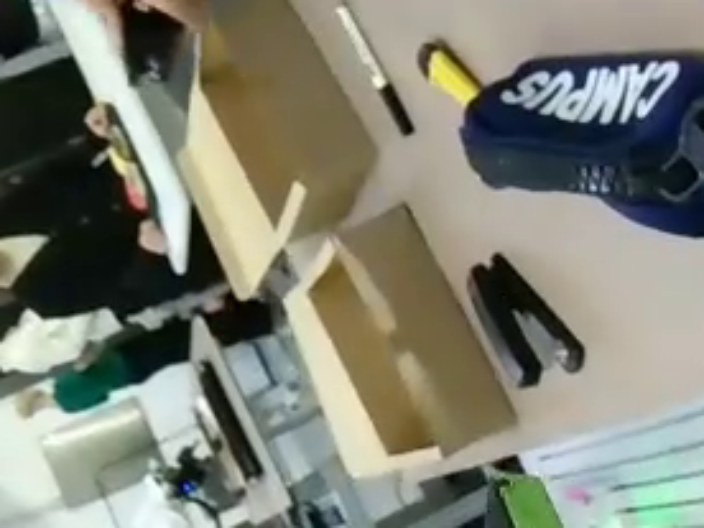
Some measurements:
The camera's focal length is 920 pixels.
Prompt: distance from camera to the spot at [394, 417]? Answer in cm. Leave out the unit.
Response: 105.2

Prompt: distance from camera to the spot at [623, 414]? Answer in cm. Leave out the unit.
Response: 70.6

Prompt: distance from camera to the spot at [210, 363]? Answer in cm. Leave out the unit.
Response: 264.2

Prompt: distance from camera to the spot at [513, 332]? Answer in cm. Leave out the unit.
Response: 74.3

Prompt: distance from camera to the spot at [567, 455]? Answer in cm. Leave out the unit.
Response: 113.8

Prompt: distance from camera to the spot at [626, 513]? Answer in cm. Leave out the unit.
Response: 105.3

